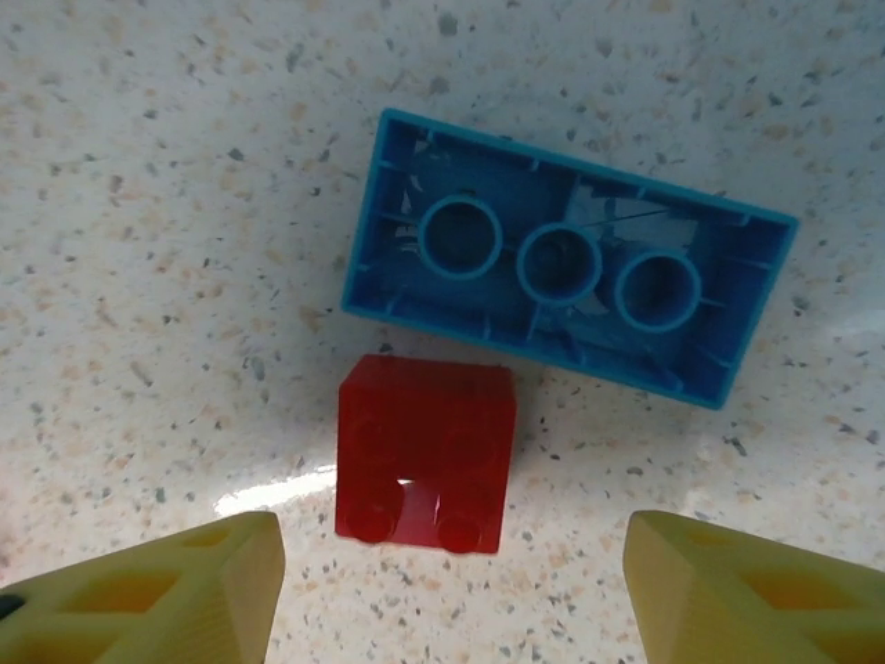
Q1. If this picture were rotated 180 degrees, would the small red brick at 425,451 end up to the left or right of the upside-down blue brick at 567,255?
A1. Right.

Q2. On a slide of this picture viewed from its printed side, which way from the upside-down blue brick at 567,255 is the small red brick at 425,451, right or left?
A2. Left.

